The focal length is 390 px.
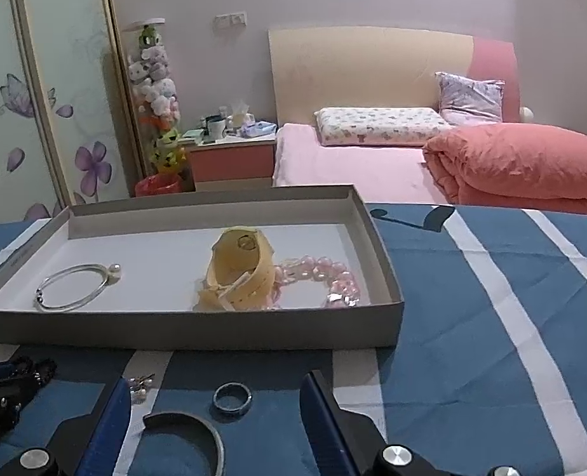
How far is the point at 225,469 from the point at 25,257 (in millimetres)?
289

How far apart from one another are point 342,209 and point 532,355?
0.771ft

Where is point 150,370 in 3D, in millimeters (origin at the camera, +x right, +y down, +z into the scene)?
(-87, 82, 221)

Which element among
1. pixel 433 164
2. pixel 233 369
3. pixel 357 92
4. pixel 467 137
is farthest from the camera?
pixel 357 92

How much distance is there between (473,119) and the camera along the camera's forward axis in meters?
1.84

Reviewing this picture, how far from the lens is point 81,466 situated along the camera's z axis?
2.47 inches

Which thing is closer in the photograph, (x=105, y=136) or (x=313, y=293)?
(x=313, y=293)

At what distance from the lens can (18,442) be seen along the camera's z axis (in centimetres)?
16.0

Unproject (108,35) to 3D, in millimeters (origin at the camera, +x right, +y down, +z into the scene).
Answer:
(-976, -1196, 1841)

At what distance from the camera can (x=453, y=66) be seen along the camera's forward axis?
1.92 m

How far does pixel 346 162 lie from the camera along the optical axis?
153.5 cm

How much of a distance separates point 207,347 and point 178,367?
22mm

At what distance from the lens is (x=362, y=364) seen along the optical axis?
224mm

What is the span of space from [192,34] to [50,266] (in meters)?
2.02

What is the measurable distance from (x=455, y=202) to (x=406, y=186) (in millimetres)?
202

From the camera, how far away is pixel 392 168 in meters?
1.47

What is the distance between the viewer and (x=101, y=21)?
5.805 feet

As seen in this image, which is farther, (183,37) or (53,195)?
(183,37)

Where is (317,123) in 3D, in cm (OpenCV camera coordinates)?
(13.9, -58.3, 194.8)

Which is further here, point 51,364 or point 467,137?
point 467,137

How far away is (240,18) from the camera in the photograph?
1.92 m

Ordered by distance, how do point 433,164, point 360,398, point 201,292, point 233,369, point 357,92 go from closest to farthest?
point 360,398 < point 233,369 < point 201,292 < point 433,164 < point 357,92

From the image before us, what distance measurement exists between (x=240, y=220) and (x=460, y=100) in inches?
76.32
